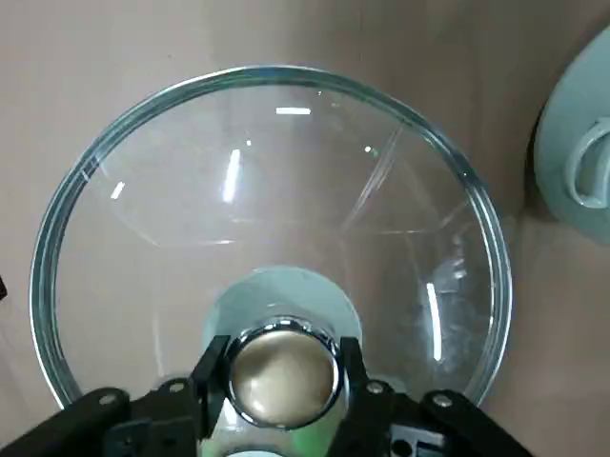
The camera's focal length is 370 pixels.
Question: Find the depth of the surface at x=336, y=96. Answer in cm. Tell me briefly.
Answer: About 23 centimeters.

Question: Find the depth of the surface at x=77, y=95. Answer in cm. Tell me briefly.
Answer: About 36 centimeters.

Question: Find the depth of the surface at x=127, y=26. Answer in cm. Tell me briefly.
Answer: About 34 centimeters.

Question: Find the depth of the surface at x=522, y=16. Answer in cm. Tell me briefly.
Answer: About 35 centimeters.

